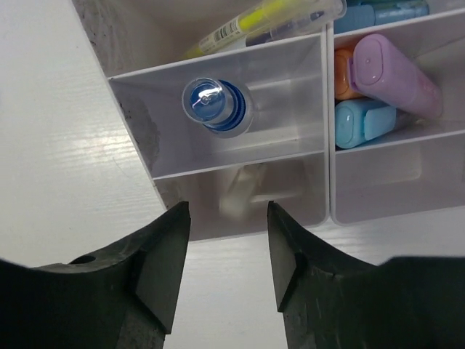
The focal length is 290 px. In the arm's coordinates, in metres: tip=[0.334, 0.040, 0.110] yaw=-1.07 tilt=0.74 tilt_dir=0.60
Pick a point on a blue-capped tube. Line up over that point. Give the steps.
Blue-capped tube: at (216, 105)
Where the gripper would land: (243, 180)
Error right in the image ≈ 0.001 m
Error up in the image ≈ 0.048 m
Image right, in the arm's axes = (cos(yaw), sin(yaw)) = (cos(-1.07), sin(-1.07)) = (0.480, -0.877)
Image up, in the arm's axes = (-sin(yaw), cos(yaw)) = (0.877, 0.480)
Move = error right × image right + error up × image up = 0.001 × (0.480, -0.877) + 0.048 × (0.877, 0.480) = (0.043, 0.022) m
Goal = tip + move = (0.334, 0.040) + (0.043, 0.022) = (0.377, 0.062) m
Length of the move = √(0.043² + 0.022²) = 0.048 m
Lined up before moving (within 0.02 m)? 0.048 ≥ 0.02, so no
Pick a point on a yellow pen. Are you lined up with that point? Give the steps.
Yellow pen: at (269, 18)
Where the gripper would land: (243, 180)
Error right in the image ≈ 0.020 m
Error up in the image ≈ 0.088 m
Image right, in the arm's axes = (cos(yaw), sin(yaw)) = (cos(-1.07), sin(-1.07)) = (0.480, -0.877)
Image up, in the arm's axes = (-sin(yaw), cos(yaw)) = (0.877, 0.480)
Move = error right × image right + error up × image up = 0.020 × (0.480, -0.877) + 0.088 × (0.877, 0.480) = (0.087, 0.025) m
Goal = tip + move = (0.334, 0.040) + (0.087, 0.025) = (0.421, 0.065) m
Length of the move = √(0.087² + 0.025²) = 0.091 m
Lined up (within 0.02 m)? 0.091 ≥ 0.02, so no
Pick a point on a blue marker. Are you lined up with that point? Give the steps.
Blue marker: at (363, 120)
Where the gripper would land: (243, 180)
Error right in the image ≈ 0.066 m
Error up in the image ≈ 0.045 m
Image right, in the arm's axes = (cos(yaw), sin(yaw)) = (cos(-1.07), sin(-1.07)) = (0.480, -0.877)
Image up, in the arm's axes = (-sin(yaw), cos(yaw)) = (0.877, 0.480)
Move = error right × image right + error up × image up = 0.066 × (0.480, -0.877) + 0.045 × (0.877, 0.480) = (0.071, -0.036) m
Goal = tip + move = (0.334, 0.040) + (0.071, -0.036) = (0.405, 0.004) m
Length of the move = √(0.071² + (-0.036)²) = 0.080 m
Lined up (within 0.02 m)? 0.080 ≥ 0.02, so no
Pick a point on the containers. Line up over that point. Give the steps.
Containers: at (218, 149)
Where the gripper would land: (243, 180)
Error right in the image ≈ -0.021 m
Error up in the image ≈ 0.025 m
Image right, in the arm's axes = (cos(yaw), sin(yaw)) = (cos(-1.07), sin(-1.07)) = (0.480, -0.877)
Image up, in the arm's axes = (-sin(yaw), cos(yaw)) = (0.877, 0.480)
Move = error right × image right + error up × image up = -0.021 × (0.480, -0.877) + 0.025 × (0.877, 0.480) = (0.012, 0.030) m
Goal = tip + move = (0.334, 0.040) + (0.012, 0.030) = (0.346, 0.070) m
Length of the move = √(0.012² + 0.030²) = 0.032 m
Lined up before moving (within 0.02 m)? 0.032 ≥ 0.02, so no
